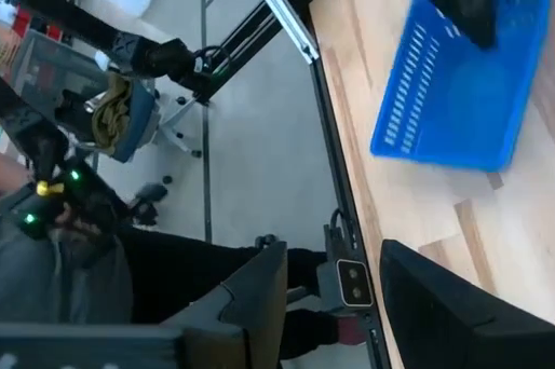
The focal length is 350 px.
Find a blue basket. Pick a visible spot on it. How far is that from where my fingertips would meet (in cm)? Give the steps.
Where the fingertips would meet: at (334, 256), depth ≈ 10.9 cm
Blue basket: at (456, 96), depth ≈ 33.6 cm
Forward = object depth − fingertip depth = 33.6 − 10.9 = 22.7 cm
Right of the fingertips ≈ 14.1 cm
Down from the fingertips ≈ -11.6 cm
Total distance = √(forward² + right² + down²) = √(22.7² + 14.1² + (-11.6)²) = 29.1 cm
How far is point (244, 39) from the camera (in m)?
0.648
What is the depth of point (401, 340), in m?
0.088
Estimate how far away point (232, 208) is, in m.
2.288
